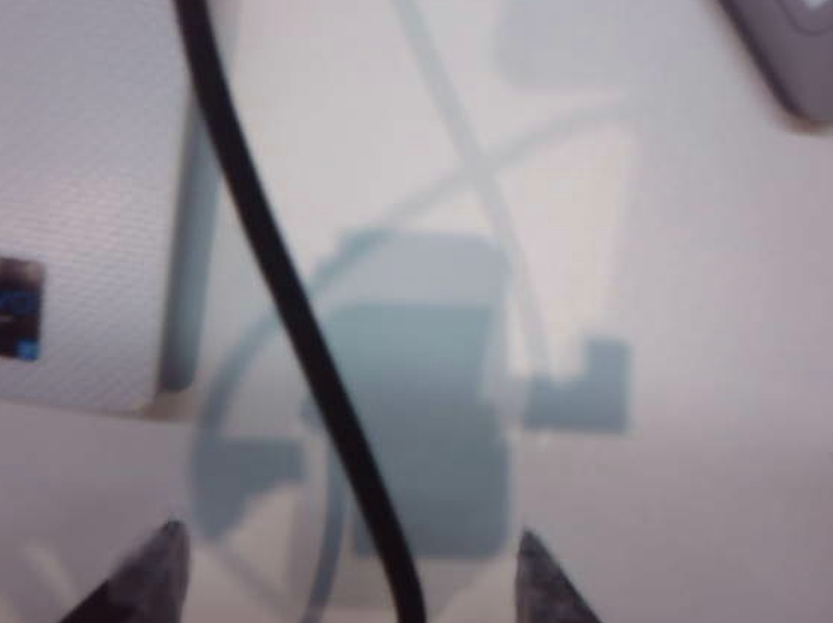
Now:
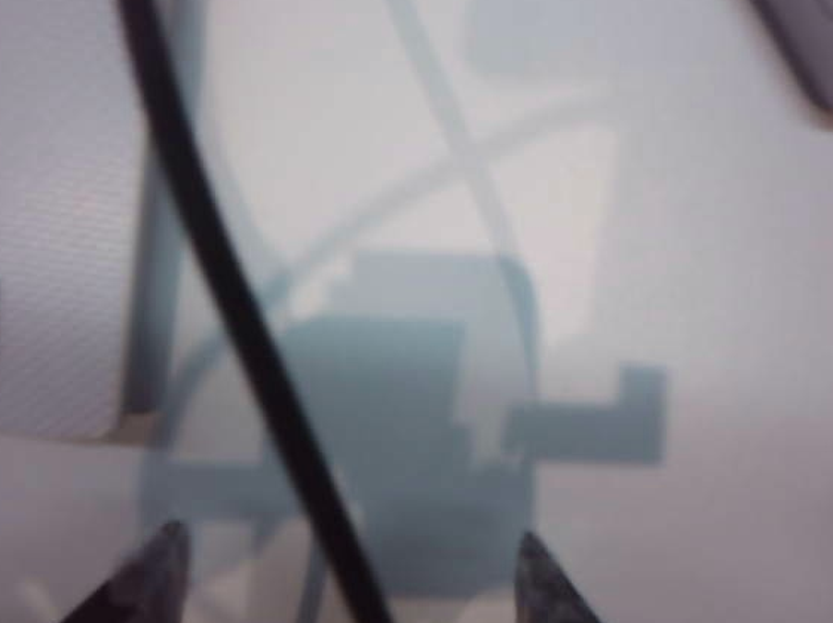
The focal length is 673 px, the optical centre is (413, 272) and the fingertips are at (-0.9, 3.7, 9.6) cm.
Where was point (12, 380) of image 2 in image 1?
[58, 357]
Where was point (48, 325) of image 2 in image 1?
[93, 307]
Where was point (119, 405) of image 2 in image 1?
[155, 382]
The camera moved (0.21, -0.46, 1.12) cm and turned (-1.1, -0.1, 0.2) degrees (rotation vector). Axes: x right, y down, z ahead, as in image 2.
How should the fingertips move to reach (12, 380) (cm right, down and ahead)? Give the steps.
In image 1: (58, 357)
Lens distortion: small
Corrected for the turn = (58, 357) rotated by (1.1, 0.1, -0.2) degrees = (61, 345)
Disparity in x = 61 − 12 = 49 px
Pixels from centre = 61 − 413 = -352 px
Depth = (focal length × move right − pixels from centre × move ahead) ÷ disparity = (673 × 0.21 − (-352) × 1.12) ÷ 49 = (141.33 − (-394.24)) ÷ 49 = 535.57 ÷ 49 = 10.9 cm
Right of the camera = (x − centre x) × depth ÷ focal length = (12 − 413) × 10.9 ÷ 673 = -6.5 cm
Down from the camera = (y − centre y) × depth ÷ focal length = (380 − 272) × 10.9 ÷ 673 = 1.7 cm
Offset = (right, down, depth) − fingertips = (-6.5, 1.7, 10.9) − (-0.9, 3.7, 9.6) = (-5.6, -2.0, 1.3) cm
Would closing now pinch that exact spot? no
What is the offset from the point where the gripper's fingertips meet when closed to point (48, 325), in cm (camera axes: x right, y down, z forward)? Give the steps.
In image 1: (93, 307)
Lens distortion: small
Corrected for the turn = (93, 307) rotated by (1.1, 0.1, -0.2) degrees = (95, 295)
Disparity in x = 95 − 48 = 47 px
Pixels from centre = 95 − 413 = -318 px
Depth = (focal length × move right − pixels from centre × move ahead) ÷ disparity = (673 × 0.21 − (-318) × 1.12) ÷ 47 = (141.33 − (-356.16)) ÷ 47 = 497.49 ÷ 47 = 10.6 cm
Right of the camera = (x − centre x) × depth ÷ focal length = (48 − 413) × 10.6 ÷ 673 = -5.7 cm
Down from the camera = (y − centre y) × depth ÷ focal length = (325 − 272) × 10.6 ÷ 673 = 0.8 cm
Offset = (right, down, depth) − fingertips = (-5.7, 0.8, 10.6) − (-0.9, 3.7, 9.6) = (-4.8, -2.9, 1.0) cm
Would closing now pinch that exact spot? no
